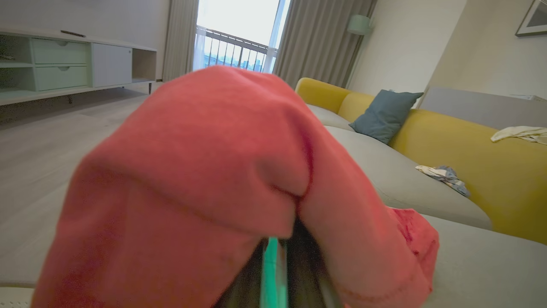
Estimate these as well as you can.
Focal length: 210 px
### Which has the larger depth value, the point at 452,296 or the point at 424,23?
point at 424,23

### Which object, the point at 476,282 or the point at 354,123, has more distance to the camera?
point at 354,123

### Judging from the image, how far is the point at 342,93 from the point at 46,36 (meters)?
2.71

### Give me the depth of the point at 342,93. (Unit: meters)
2.74

